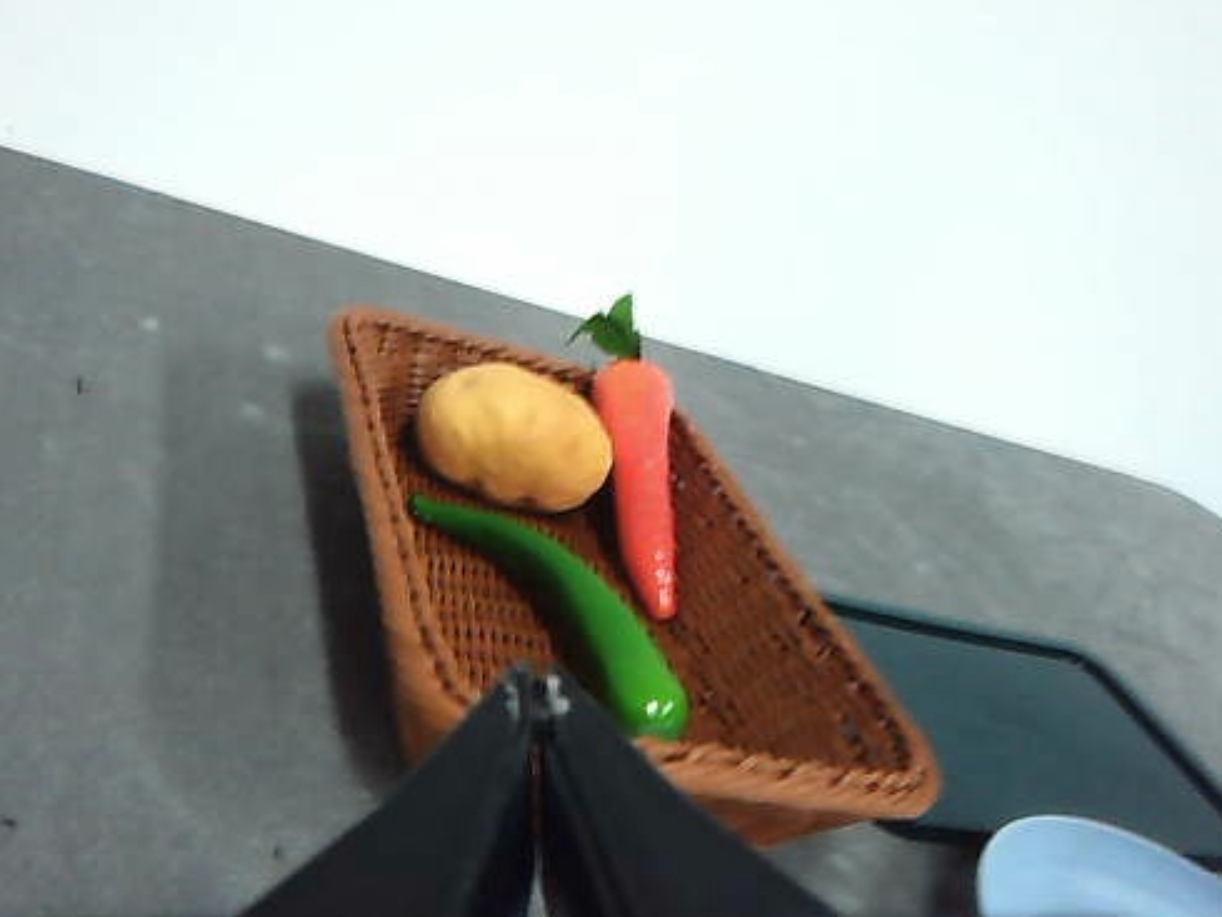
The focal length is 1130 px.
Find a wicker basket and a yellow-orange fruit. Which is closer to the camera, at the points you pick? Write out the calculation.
Wicker basket: pixel (468, 625), depth ≈ 43.6 cm
Yellow-orange fruit: pixel (513, 433), depth ≈ 49.7 cm
Depths: 43.6 < 49.7
Closer: wicker basket
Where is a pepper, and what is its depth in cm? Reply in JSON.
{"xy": [556, 593], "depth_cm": 44.5}
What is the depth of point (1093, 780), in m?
0.554
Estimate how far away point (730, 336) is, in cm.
90.8
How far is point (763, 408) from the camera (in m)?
0.846
